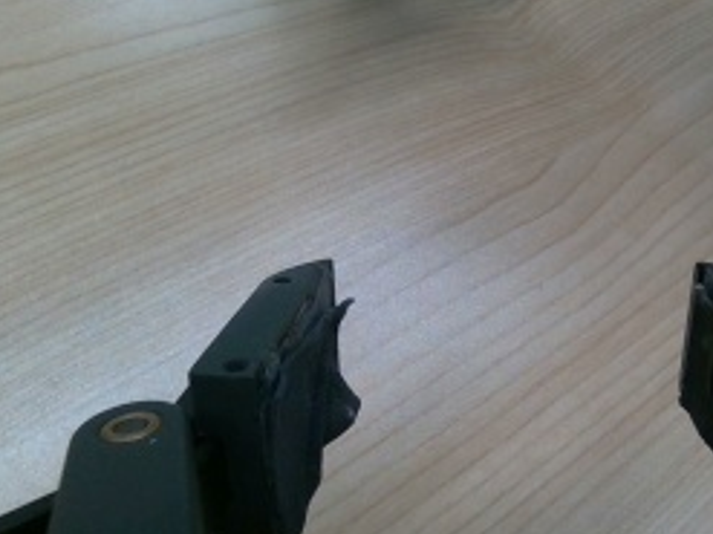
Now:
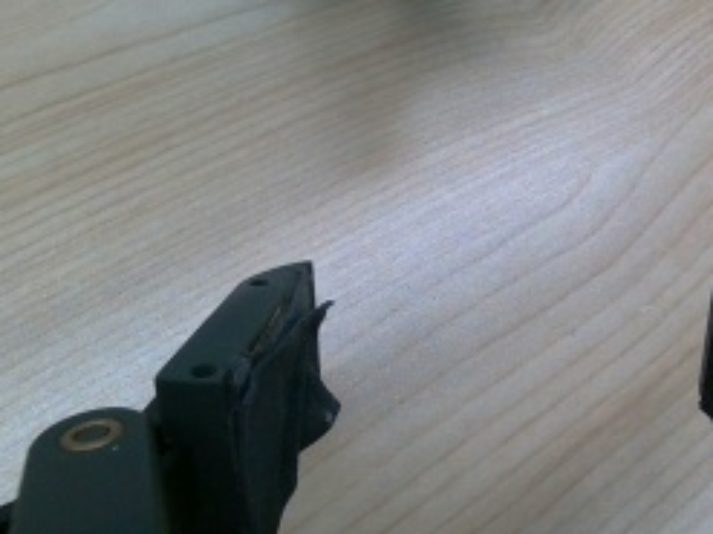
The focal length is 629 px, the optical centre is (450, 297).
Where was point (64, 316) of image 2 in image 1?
[100, 252]
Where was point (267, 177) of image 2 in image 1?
[278, 145]
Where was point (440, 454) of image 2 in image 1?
[423, 382]
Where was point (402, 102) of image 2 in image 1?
[396, 89]
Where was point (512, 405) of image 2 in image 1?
[486, 344]
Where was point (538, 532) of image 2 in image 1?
[507, 450]
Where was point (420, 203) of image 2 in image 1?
[409, 173]
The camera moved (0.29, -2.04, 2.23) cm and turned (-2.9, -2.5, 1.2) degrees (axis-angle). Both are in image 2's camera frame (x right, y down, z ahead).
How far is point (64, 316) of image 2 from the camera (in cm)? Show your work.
Match in image 1: (100, 252)
Lens distortion: small
With the camera's turn undone = (100, 252) rotated by (2.9, 2.5, -1.2) degrees = (132, 228)
Disparity in y = 228 − 316 = -88 px
Pixels from centre = 228 − 297 = -69 px
Depth = (focal length × move down − pixels from centre × move ahead) ÷ disparity = (629 × (-2.04) − (-69) × 2.23) ÷ (-88) = (-1283.16 − (-153.87)) ÷ (-88) = -1129.29 ÷ (-88) = 12.8 cm
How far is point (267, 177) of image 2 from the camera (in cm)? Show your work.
Match in image 1: (278, 145)
Lens distortion: small
With the camera's turn undone = (278, 145) rotated by (2.9, 2.5, -1.2) degrees = (302, 116)
Disparity in y = 116 − 177 = -61 px
Pixels from centre = 116 − 297 = -181 px
Depth = (focal length × move down − pixels from centre × move ahead) ÷ disparity = (629 × (-2.04) − (-181) × 2.23) ÷ (-61) = (-1283.16 − (-403.63)) ÷ (-61) = -879.53 ÷ (-61) = 14.4 cm
